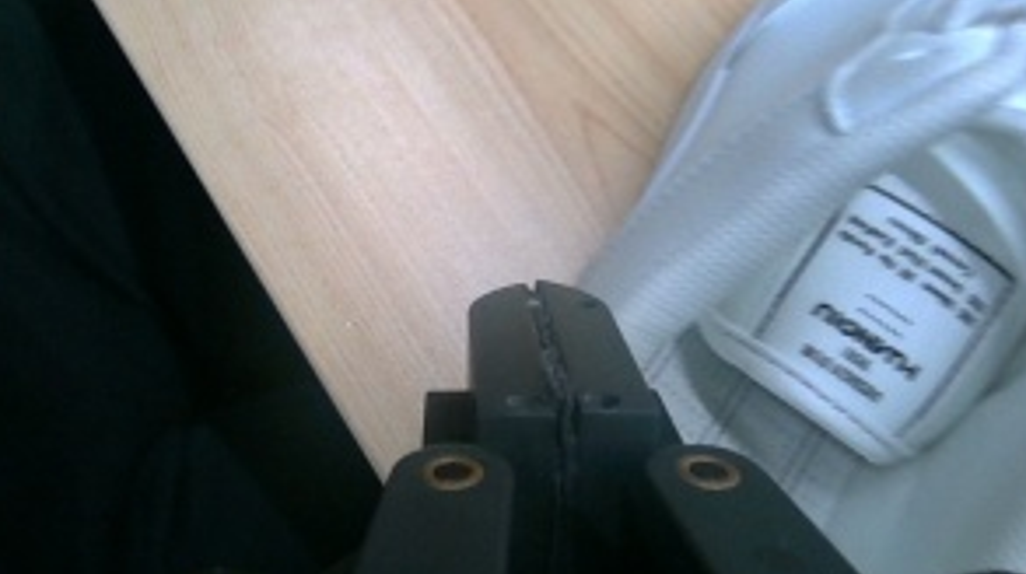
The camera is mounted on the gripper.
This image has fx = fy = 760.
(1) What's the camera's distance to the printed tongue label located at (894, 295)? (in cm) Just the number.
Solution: 16.8
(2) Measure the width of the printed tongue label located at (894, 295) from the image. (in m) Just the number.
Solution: 0.040
